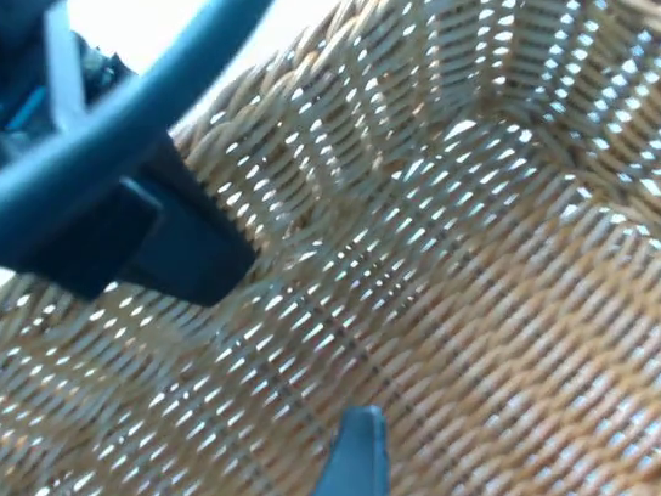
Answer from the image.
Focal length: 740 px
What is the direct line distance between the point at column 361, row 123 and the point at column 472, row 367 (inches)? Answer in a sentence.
The point at column 472, row 367 lies at a distance from the point at column 361, row 123 of about 4.0 in.

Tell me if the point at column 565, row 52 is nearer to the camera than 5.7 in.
No.

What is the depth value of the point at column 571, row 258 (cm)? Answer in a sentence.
Seen from the camera, the point at column 571, row 258 lies at a depth of 29.1 cm.

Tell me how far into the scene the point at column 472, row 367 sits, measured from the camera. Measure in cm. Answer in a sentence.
In this image, the depth of the point at column 472, row 367 is roughly 27.9 cm.

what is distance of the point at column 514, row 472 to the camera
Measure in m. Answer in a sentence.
The point at column 514, row 472 lies at roughly 0.265 m from the camera.

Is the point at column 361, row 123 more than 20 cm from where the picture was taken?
Yes.

